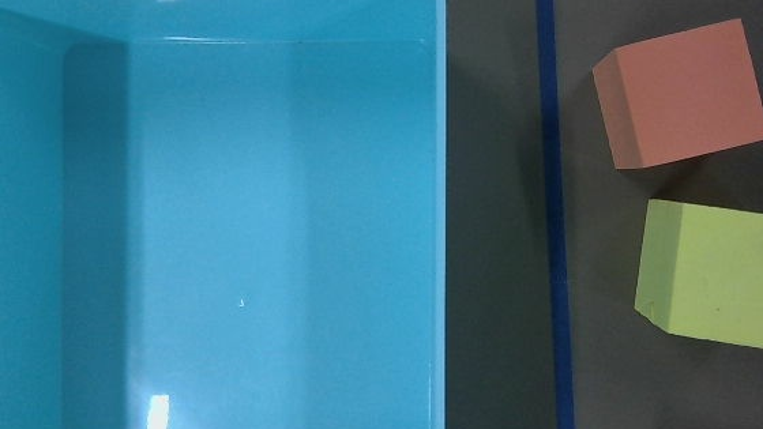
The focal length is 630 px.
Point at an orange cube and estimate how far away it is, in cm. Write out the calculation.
Pixel: (679, 96)
Edge pixels: (604, 114), (755, 78)
Span in pixels = √((755 - 604)² + (114 - 78)²) = 155 px
Physical span ≈ 7.6 cm
Distance from the camera = focal length · physical span / span in pixels = 630 · 7.6 / 155 = 30.9 cm
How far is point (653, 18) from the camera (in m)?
0.363
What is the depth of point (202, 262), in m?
0.368
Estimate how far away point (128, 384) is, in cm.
36.8
